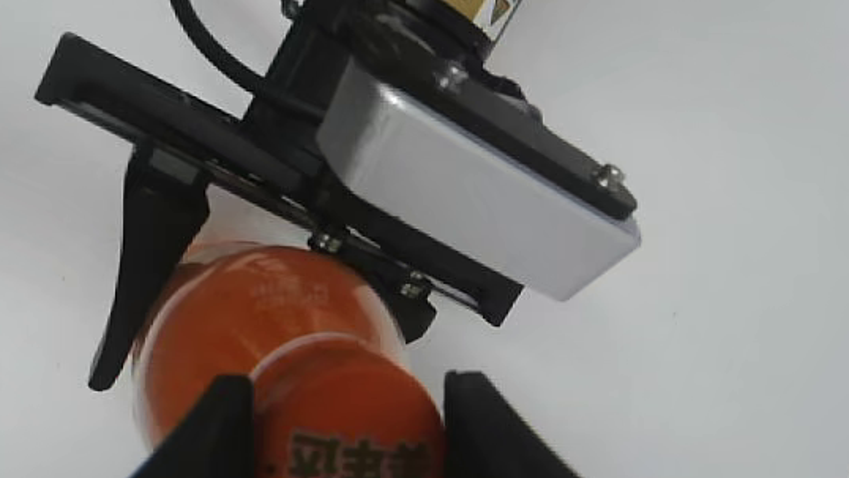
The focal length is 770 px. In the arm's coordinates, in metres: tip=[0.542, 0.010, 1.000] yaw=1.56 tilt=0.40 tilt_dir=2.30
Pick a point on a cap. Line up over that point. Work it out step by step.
Cap: pixel (352, 459)
Spot straight below the gripper: (351, 433)
Error right in the picture: about -0.003 m
Error up in the picture: about 0.000 m
Picture right, in the arm's axes = (cos(yaw), sin(yaw)) = (cos(1.56), sin(1.56)) = (0.011, 1.000)
Picture up, in the arm's axes = (-sin(yaw), cos(yaw)) = (-1.000, 0.011)
Move = error right * picture right + error up * picture up = -0.003 * (0.011, 1.000) + 0.000 * (-1.000, 0.011) = (0.000, -0.003) m
Goal = tip + move = (0.542, 0.010) + (0.000, -0.003) = (0.542, 0.007) m
Distance to move = sqrt(0.000^2 + (-0.003)^2) = 0.003 m
Lined up before the move (within 0.02 m)? 0.003 < 0.02, so yes
